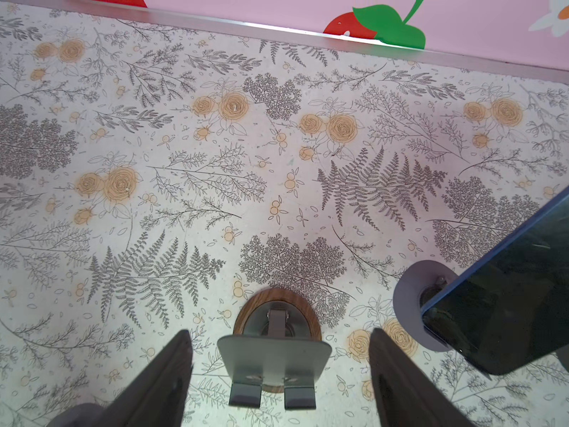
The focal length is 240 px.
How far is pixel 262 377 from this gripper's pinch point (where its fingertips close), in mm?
111

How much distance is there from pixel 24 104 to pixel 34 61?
66mm

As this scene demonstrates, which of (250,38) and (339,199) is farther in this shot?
(250,38)

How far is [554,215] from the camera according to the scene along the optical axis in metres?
0.145

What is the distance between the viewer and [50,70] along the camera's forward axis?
335mm

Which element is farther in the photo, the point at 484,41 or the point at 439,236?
the point at 484,41

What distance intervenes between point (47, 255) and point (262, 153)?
0.281 meters

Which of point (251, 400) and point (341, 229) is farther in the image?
point (341, 229)

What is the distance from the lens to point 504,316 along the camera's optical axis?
0.577 ft

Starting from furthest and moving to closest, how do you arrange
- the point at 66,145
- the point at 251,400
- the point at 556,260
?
the point at 66,145
the point at 251,400
the point at 556,260

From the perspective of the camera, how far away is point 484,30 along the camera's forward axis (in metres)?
0.318

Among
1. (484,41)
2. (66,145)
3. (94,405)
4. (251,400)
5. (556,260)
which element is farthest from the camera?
(484,41)

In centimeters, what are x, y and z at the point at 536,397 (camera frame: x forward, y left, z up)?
(24.7, -25.2, -17.2)

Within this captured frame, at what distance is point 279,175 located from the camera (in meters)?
0.299

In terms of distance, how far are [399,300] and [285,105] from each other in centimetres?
26.3

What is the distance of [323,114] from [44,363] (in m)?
0.418

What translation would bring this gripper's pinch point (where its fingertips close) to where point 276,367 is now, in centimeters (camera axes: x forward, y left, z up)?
(6.8, 0.3, -4.9)

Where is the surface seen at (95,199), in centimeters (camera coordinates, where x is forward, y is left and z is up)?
(29.5, 23.6, 1.6)

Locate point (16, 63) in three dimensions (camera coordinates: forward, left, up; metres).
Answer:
(0.338, 0.391, 0.205)

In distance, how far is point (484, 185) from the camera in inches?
11.56

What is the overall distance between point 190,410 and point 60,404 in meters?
0.137

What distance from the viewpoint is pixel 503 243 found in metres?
0.163

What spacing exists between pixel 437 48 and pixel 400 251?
294mm

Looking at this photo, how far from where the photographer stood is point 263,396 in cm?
25.0

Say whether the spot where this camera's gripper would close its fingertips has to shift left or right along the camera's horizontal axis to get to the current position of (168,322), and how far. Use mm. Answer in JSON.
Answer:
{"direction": "left", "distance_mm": 126}

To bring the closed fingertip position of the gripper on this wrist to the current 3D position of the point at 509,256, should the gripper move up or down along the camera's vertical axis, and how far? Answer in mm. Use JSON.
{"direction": "up", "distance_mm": 21}

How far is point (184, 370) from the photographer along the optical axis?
88 millimetres
